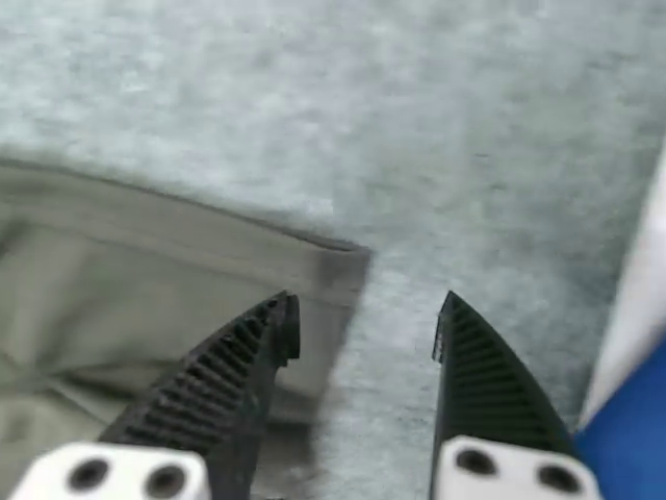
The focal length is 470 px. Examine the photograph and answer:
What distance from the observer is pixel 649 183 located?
0.126m

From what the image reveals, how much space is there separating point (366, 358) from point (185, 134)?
8.9 centimetres

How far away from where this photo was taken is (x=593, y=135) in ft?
0.403

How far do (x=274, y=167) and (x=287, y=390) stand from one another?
78 millimetres

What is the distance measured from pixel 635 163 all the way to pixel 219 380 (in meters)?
0.118

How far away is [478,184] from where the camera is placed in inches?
5.10

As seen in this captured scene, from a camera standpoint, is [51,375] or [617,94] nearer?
[617,94]

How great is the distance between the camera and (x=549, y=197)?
130 millimetres

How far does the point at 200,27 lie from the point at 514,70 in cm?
7.9

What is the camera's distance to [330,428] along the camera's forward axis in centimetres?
16.7

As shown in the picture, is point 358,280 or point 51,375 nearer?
point 358,280

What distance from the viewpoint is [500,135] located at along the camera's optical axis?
0.407ft

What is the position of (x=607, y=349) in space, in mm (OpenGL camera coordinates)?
(86, -32, -146)

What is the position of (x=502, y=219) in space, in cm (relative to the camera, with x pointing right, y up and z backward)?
(4.9, 0.7, -13.3)

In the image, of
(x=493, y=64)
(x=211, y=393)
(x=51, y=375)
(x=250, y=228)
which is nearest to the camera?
(x=211, y=393)

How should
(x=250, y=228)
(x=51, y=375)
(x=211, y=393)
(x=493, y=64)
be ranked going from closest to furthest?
(x=211, y=393), (x=493, y=64), (x=250, y=228), (x=51, y=375)

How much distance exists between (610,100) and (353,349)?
10.0 centimetres

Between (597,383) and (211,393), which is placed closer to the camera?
(211,393)

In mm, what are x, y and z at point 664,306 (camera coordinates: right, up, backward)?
(94, -17, -131)

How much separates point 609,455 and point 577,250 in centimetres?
5.4

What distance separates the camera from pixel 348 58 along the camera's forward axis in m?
0.119

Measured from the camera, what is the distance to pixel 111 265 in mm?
146

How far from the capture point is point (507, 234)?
5.31 inches
